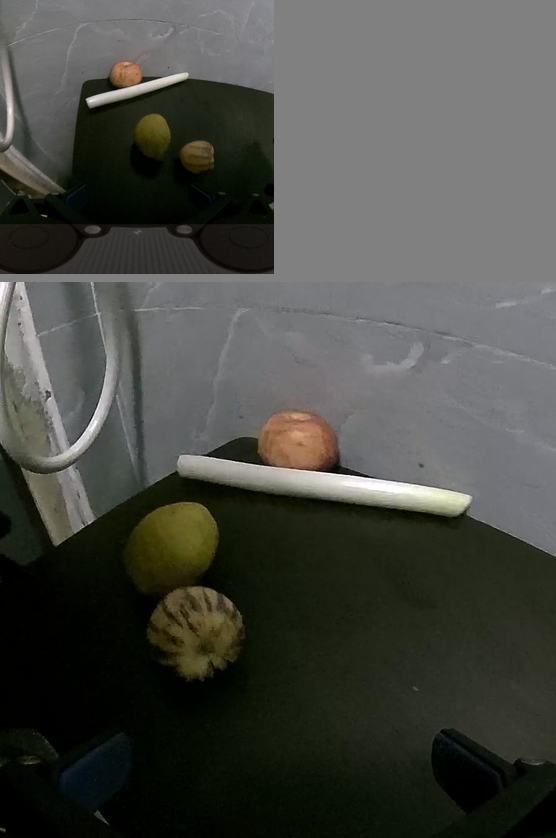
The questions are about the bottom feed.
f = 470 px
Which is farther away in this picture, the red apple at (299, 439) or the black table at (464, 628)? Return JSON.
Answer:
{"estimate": "red apple"}
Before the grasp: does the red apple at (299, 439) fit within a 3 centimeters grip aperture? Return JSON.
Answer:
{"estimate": false}
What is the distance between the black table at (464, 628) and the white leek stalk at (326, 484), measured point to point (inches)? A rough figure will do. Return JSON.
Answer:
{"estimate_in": 6}
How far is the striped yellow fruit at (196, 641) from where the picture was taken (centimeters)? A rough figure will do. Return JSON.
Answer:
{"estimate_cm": 23}
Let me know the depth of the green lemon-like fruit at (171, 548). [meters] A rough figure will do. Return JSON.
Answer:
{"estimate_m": 0.28}
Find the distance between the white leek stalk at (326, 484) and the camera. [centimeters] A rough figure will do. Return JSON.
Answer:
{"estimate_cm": 36}
